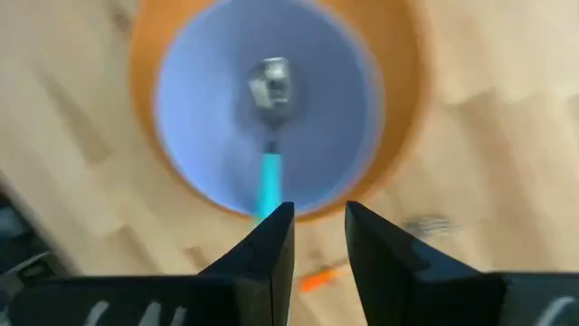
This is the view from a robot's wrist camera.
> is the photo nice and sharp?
no, it's pretty blurry overall.
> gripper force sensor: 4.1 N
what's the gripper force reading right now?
the gripper force sensor reads 4.1 N.
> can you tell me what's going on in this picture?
a gripper with two black fingers is reaching over a light wooden surface. there's a pale purple bowl sitting in a larger orange dish, and a spoon with a teal handle is in the bowl. another utensil with an orange handle lies on the wood, partly hidden by the gripper.
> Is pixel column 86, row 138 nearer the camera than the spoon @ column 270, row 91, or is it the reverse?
The spoon @ column 270, row 91
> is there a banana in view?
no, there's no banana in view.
